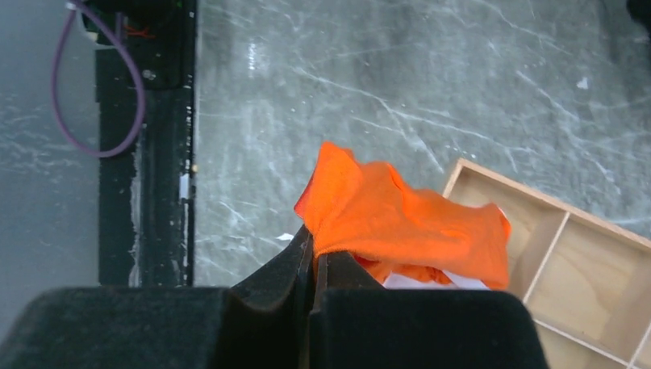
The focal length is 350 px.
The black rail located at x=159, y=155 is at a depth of 0.432m.
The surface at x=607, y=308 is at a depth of 0.362m.
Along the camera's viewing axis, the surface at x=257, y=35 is 0.414m out.
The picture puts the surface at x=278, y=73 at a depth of 0.411m.
